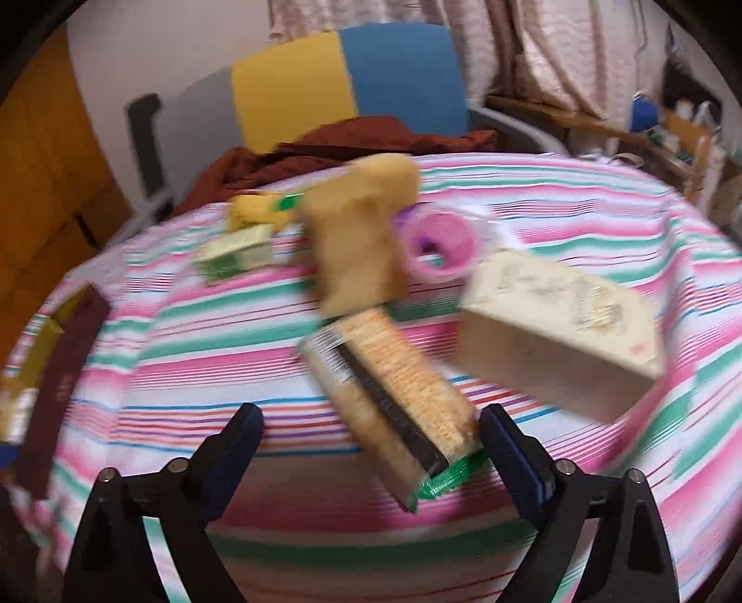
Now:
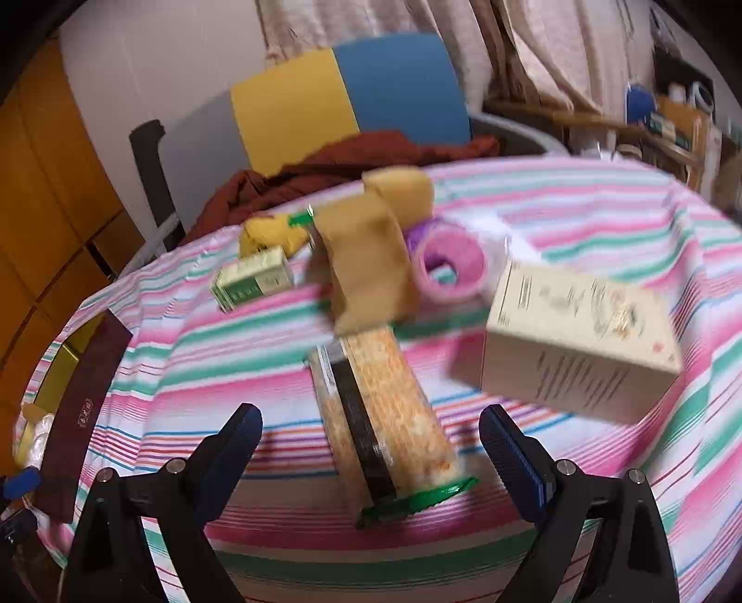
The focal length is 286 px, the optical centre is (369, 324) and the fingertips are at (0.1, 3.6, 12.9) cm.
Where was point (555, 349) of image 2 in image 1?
[534, 338]
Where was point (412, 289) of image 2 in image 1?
[398, 271]
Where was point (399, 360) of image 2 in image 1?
[398, 342]
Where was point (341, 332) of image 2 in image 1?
[328, 310]
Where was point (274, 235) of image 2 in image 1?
[262, 212]
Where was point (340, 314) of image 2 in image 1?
[327, 292]
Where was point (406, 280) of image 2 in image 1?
[393, 262]
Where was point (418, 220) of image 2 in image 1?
[407, 206]
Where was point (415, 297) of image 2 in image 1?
[402, 279]
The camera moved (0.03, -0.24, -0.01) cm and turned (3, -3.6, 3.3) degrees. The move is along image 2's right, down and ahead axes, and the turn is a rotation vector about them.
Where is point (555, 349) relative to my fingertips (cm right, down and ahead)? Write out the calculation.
In image 1: (534, 338)
Lens distortion: too large to triangulate
Depth by eye ≈ 9.2 cm
Right of the camera ≈ 7.1 cm
Down from the camera ≈ 1.0 cm
Offset = (right, down, depth) - fingertips = (7.1, 1.0, 9.2) - (0.1, 3.6, 12.9) = (7.0, -2.6, -3.7) cm
Would the fingertips close on that exact spot? no
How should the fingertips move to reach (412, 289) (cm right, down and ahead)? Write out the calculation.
In image 1: (398, 271)
Lens distortion: small
Without the rotation = (398, 271) rotated by (-3, 3.6, -3.3) degrees = (413, 284)
Parallax in y = 284 - 289 = -5 px, too small to triangulate
Depth by eye ≈ 15.2 cm
Right of the camera = (x - centre x) · depth / focal length = (412 - 369) · 15.2 / 286 = 2.3 cm
Down from the camera = (y - centre y) · depth / focal length = (289 - 324) · 15.2 / 286 = -1.9 cm
Offset = (right, down, depth) - fingertips = (2.3, -1.9, 15.2) - (0.1, 3.6, 12.9) = (2.2, -5.5, 2.3) cm
Would the fingertips close on that exact spot? no
